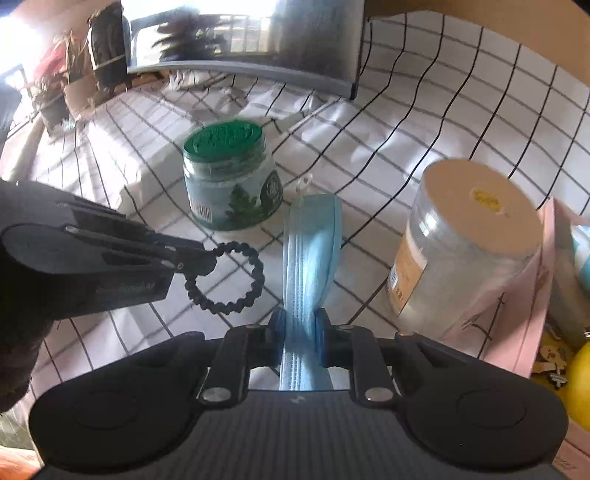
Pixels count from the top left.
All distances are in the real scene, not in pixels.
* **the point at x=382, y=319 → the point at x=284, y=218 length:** 12.0 centimetres
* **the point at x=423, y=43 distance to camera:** 24.4 centimetres
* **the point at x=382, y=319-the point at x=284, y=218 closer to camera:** The point at x=382, y=319
